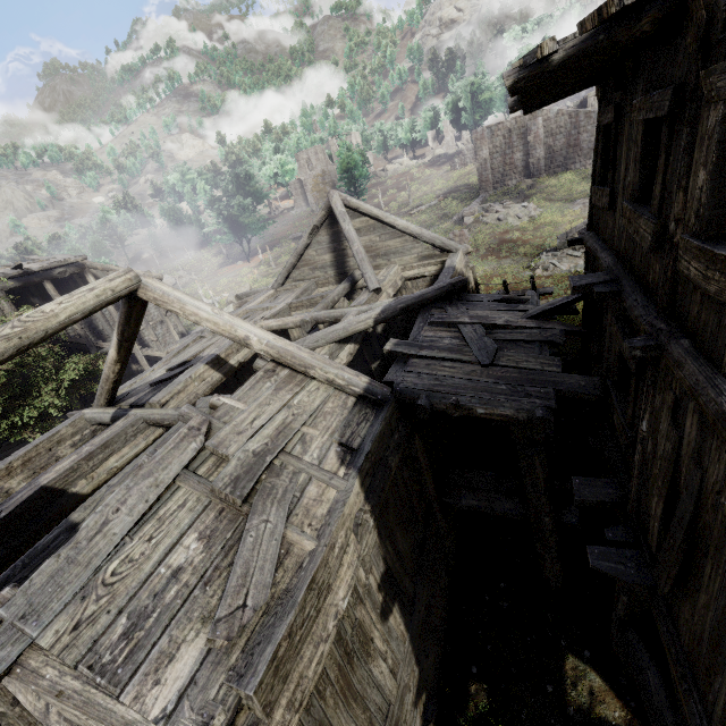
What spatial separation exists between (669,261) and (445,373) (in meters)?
3.80

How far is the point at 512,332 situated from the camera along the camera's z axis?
25.4ft

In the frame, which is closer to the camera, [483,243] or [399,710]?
[399,710]

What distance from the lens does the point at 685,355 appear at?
3027 mm

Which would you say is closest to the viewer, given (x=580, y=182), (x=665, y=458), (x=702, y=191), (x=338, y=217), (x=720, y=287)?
(x=720, y=287)

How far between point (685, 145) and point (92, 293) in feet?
25.7

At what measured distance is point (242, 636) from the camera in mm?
3510

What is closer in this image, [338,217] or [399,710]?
[399,710]

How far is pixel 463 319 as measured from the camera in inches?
328

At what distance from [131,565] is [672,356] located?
218 inches

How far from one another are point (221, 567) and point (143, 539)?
2.97ft

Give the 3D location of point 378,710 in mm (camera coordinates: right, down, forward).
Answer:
(205, 4651, 4855)

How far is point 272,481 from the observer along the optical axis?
15.6ft

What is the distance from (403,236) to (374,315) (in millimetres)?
5975

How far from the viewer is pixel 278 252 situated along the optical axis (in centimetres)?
5962

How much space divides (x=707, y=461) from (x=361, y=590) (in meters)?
4.06

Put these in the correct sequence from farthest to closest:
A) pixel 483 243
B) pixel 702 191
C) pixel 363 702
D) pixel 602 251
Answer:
pixel 483 243 → pixel 602 251 → pixel 363 702 → pixel 702 191

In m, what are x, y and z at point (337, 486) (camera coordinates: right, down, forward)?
(-0.35, 1.67, 4.93)

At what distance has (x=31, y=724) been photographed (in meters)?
5.17

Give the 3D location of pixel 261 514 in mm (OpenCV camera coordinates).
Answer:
(-1205, 1797, 4309)

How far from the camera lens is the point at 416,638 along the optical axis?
602 centimetres

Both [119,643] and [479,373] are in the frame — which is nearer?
[119,643]

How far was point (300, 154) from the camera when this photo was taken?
7744 cm
